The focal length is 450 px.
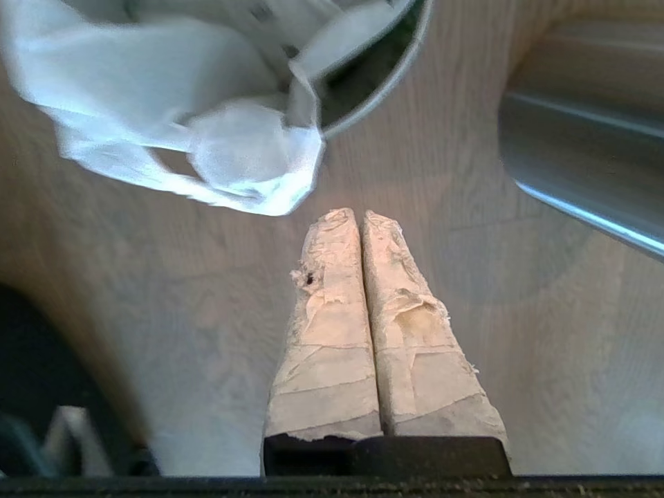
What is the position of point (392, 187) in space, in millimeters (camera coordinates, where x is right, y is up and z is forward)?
(79, 81, 591)

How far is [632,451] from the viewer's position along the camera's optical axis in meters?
0.84

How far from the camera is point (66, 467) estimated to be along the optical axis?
487mm

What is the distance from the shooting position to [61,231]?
0.58 metres

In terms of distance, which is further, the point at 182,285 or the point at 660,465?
the point at 660,465

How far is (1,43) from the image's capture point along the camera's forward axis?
1.555ft

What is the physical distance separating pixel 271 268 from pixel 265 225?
0.06 metres

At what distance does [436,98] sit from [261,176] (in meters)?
0.38

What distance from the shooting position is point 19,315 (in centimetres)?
53.2

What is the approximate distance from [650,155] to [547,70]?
0.19 m

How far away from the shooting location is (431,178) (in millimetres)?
590

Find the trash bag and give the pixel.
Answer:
(206,138)

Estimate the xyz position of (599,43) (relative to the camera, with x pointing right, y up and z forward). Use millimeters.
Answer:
(264, 204, 449)

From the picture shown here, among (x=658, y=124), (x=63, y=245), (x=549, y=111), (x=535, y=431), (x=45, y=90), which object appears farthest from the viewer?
(x=535, y=431)

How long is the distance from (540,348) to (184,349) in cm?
55.9

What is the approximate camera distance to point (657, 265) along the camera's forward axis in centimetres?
67.8

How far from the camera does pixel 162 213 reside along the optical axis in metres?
0.58

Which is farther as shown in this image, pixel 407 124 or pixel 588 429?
pixel 588 429
